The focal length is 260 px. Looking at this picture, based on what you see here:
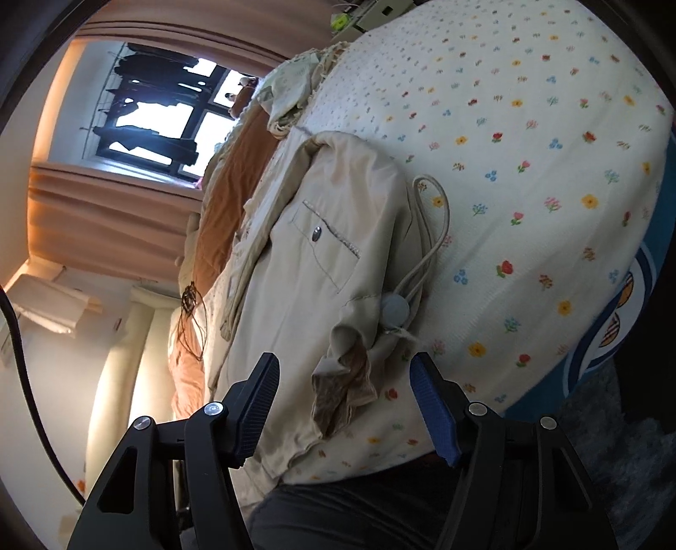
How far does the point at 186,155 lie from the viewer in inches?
64.28

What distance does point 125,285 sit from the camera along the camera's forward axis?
5.359 feet

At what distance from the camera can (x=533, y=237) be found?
0.264ft

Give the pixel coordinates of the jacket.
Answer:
(304, 270)

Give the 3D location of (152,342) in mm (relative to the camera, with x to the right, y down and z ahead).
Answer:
(-1336, 368, 1447)

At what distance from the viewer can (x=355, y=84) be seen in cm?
31.0

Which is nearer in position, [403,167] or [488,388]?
[488,388]

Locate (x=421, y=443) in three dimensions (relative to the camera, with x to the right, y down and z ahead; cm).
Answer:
(3.9, 7.6, 10.9)

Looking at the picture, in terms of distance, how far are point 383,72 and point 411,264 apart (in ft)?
0.910

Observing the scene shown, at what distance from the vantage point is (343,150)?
0.188 meters

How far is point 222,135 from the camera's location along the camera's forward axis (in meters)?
2.030

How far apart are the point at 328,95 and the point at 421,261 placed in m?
0.505

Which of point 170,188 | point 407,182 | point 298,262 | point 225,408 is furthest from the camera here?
point 170,188

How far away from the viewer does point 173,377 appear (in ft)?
4.214

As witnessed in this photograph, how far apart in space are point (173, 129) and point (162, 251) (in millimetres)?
1344

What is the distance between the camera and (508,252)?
0.293 ft

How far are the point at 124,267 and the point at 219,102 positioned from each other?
175.8 cm

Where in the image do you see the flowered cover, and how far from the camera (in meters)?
[527, 169], 0.084 meters

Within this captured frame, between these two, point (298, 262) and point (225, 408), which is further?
point (298, 262)
